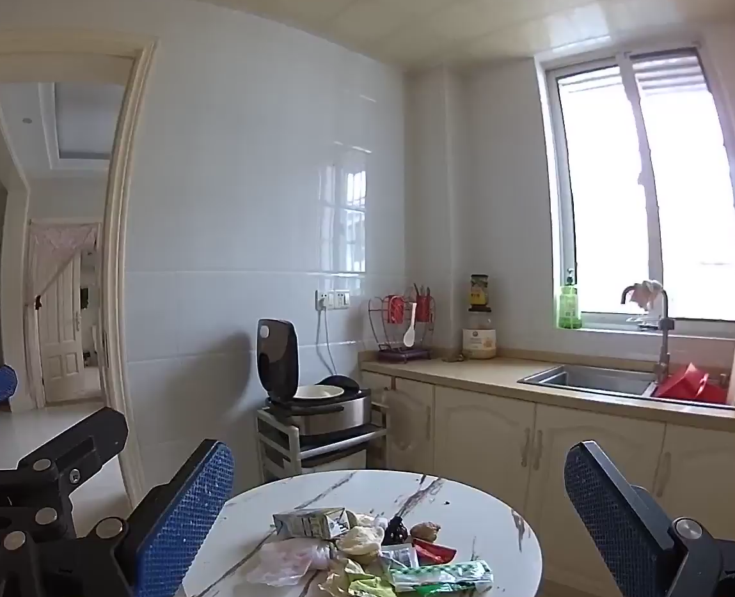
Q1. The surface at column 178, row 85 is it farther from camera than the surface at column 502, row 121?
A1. no

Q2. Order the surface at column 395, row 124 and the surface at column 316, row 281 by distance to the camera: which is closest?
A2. surface at column 316, row 281

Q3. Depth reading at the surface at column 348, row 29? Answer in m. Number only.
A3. 1.51

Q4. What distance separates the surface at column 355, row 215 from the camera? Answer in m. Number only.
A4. 1.65

